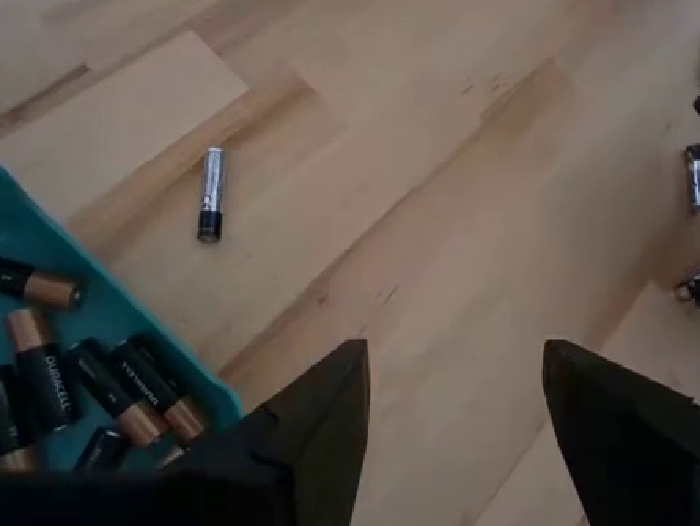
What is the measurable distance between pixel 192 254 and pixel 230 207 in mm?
28

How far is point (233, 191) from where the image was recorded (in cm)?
25.3

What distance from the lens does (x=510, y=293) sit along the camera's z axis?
26.9 centimetres

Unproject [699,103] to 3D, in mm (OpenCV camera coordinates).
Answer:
(184, -85, 249)

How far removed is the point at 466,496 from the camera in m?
0.24

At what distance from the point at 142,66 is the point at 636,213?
28.6 cm

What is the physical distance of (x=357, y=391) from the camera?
8.8 cm

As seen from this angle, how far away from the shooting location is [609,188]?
0.30 m

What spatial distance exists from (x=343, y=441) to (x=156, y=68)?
234 millimetres

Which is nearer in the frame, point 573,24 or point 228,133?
point 228,133

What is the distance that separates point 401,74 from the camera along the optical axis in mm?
285

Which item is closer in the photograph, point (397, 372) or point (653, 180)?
point (397, 372)

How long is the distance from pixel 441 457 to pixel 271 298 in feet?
0.37

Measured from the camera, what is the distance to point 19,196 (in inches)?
7.56

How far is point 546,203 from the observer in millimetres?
286

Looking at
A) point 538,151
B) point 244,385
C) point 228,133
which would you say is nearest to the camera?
point 244,385

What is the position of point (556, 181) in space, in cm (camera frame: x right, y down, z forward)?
(12.2, -4.8, 29.1)

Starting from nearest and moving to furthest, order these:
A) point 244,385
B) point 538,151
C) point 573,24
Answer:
point 244,385 → point 538,151 → point 573,24

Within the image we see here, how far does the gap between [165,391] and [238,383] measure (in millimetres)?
33

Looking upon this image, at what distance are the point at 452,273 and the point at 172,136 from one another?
15.3 centimetres

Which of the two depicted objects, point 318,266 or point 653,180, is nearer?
point 318,266

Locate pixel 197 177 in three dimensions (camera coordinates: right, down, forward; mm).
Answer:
(-71, -40, 251)

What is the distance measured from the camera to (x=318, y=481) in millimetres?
68
